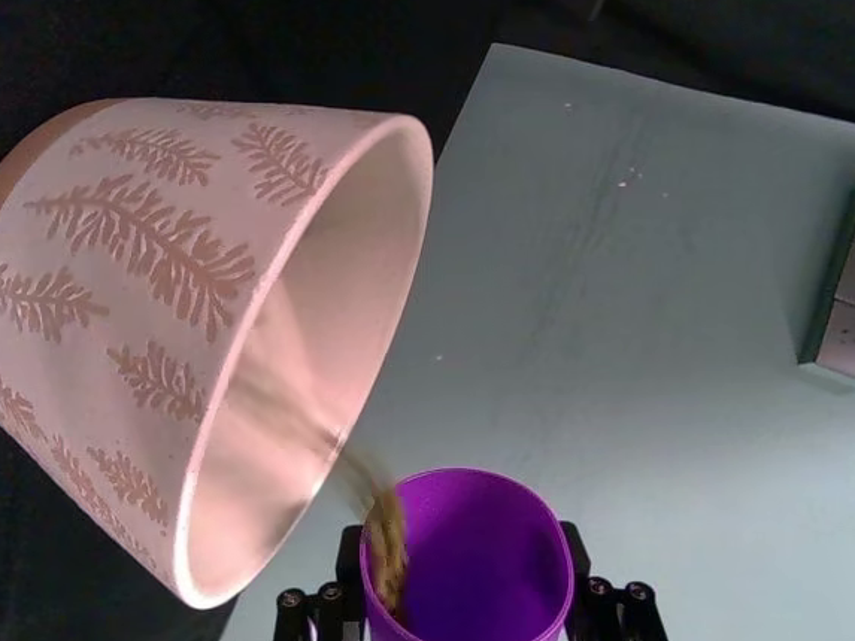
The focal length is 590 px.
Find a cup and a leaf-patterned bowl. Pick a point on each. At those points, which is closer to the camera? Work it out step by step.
Cup: at (464, 568), depth ≈ 16.6 cm
Leaf-patterned bowl: at (136, 301), depth ≈ 10.2 cm
Comparison: 10.2 < 16.6
Answer: leaf-patterned bowl
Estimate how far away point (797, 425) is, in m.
0.735
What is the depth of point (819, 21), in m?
0.690
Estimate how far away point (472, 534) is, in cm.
16.4
